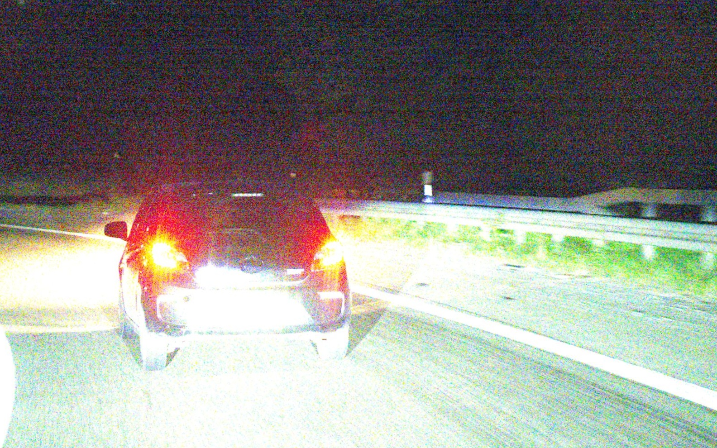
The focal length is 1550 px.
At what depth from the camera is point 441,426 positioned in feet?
33.4

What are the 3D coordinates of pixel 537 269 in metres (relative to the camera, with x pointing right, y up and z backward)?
(2.49, -0.63, -21.66)

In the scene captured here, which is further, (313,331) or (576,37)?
(576,37)

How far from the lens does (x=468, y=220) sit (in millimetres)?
25562

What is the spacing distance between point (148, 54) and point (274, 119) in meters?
31.5

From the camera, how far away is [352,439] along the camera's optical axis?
31.9 ft

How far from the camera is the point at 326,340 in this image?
10870mm

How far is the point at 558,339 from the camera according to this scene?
14.6 meters

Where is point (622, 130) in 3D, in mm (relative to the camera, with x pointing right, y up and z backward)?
(5641, 1997, -33241)

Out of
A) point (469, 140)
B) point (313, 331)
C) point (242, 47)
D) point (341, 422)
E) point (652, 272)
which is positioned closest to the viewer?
point (341, 422)

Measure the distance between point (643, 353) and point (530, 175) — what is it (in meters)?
20.0

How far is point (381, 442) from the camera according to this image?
9664 millimetres

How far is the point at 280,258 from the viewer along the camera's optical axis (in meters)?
10.9

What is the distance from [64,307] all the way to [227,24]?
86.9 feet

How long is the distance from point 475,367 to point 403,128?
66.3 ft

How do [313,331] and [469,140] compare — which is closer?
[313,331]

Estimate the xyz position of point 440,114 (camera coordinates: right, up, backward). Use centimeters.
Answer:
(177, 235, -3360)

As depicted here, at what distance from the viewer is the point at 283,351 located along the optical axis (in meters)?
10.8

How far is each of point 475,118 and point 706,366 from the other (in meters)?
20.6

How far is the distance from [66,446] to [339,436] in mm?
1719

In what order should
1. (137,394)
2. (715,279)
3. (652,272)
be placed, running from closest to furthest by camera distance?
(137,394), (715,279), (652,272)

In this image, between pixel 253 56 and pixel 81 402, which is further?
pixel 253 56

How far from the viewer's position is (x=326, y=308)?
1111cm
